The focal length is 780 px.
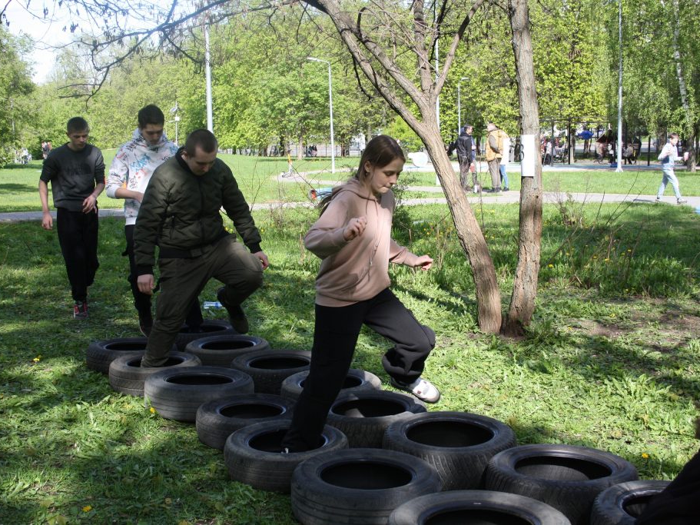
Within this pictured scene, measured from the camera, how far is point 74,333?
24.9ft

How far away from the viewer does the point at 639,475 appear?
425cm

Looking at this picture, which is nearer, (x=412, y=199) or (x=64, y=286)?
(x=64, y=286)

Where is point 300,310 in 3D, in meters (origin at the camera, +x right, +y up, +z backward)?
(-0.54, -0.52, -8.46)

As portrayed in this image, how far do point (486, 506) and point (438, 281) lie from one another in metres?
6.35

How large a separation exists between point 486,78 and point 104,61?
3837 cm

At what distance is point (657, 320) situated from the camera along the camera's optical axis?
7.72m

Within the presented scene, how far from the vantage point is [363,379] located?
538cm

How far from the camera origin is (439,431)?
463 centimetres

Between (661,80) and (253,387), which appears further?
(661,80)

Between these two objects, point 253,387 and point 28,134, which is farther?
point 28,134

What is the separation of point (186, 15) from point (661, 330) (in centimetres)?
547

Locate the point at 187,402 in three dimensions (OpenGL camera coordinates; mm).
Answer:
(-1055, -910, -5039)

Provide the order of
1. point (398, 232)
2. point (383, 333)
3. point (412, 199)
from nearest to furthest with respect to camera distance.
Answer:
point (383, 333)
point (398, 232)
point (412, 199)

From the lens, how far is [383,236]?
4.17 metres

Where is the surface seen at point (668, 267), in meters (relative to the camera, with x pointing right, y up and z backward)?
(3.97, -0.06, -9.77)

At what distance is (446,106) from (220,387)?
4754 cm

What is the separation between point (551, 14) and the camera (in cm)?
818

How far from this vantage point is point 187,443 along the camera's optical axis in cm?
475

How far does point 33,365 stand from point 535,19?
6.85 m

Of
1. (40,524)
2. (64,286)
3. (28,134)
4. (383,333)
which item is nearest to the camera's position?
(40,524)

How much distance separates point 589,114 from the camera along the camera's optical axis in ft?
157

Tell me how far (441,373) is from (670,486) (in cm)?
367
